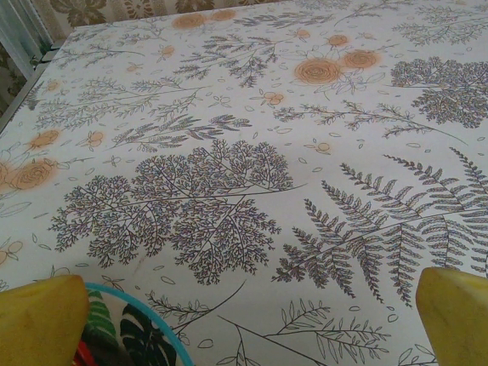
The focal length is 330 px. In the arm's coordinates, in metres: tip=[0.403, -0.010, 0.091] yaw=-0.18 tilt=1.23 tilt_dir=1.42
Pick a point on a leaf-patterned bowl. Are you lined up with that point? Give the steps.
Leaf-patterned bowl: at (127, 337)
Spot straight below the gripper: (267, 361)
Gap right in the image ≈ -0.049 m
Gap up in the image ≈ -0.001 m
Image right, in the arm's axes = (cos(yaw), sin(yaw)) = (cos(-0.18), sin(-0.18)) = (0.984, -0.179)
Image up, in the arm's axes = (-sin(yaw), cos(yaw)) = (0.179, 0.984)
Move = gap right × image right + gap up × image up = -0.049 × (0.984, -0.179) + (-0.001) × (0.179, 0.984) = (-0.048, 0.008) m
Target = tip + move = (0.403, -0.010) + (-0.048, 0.008) = (0.355, -0.002) m
Distance to move = √((-0.048)² + 0.008²) = 0.049 m
Lined up (within 0.02 m)? 0.049 ≥ 0.02, so no
